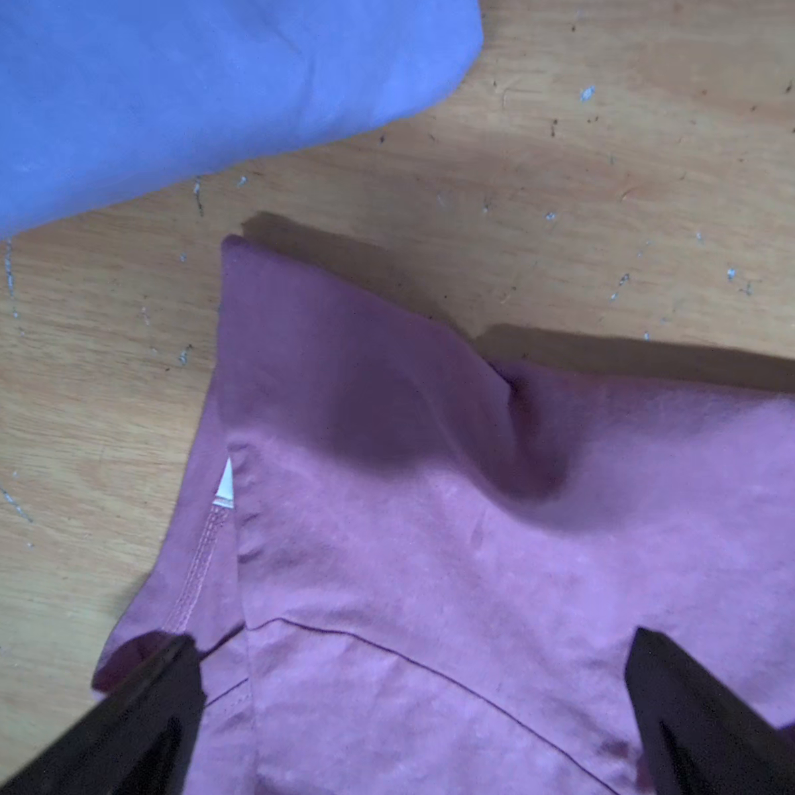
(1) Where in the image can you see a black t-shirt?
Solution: no black t-shirt visible
